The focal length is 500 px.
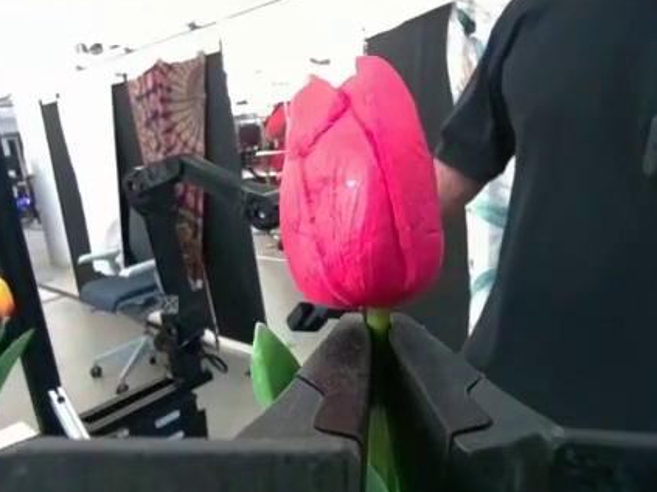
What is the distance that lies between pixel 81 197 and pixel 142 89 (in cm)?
112.3

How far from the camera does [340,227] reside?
3.42 inches

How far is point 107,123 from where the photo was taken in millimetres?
3261

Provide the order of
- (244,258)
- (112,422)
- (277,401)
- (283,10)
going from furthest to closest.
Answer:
(283,10) > (244,258) > (112,422) > (277,401)

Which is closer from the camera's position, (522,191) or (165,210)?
(522,191)

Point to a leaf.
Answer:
(272, 365)

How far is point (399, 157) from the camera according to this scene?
0.272ft

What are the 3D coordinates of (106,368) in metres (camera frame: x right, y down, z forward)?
(-1.294, 0.716, 2.918)

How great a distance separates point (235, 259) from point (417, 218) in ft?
9.136

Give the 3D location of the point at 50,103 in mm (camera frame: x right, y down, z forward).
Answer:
(-2142, -1101, 3877)

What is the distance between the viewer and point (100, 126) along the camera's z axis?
3.320 metres

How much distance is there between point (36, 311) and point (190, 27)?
13.147ft

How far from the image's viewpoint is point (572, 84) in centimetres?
52.7

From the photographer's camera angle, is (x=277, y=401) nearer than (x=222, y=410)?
Yes

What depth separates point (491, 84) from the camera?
0.617 m

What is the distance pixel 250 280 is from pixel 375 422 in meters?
2.763

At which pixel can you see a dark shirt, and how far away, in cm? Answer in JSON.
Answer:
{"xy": [592, 202], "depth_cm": 53.3}

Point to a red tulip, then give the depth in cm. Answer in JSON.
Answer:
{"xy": [359, 187], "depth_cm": 8.4}

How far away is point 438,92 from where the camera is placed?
1.920 metres

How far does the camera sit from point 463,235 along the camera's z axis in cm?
206.2
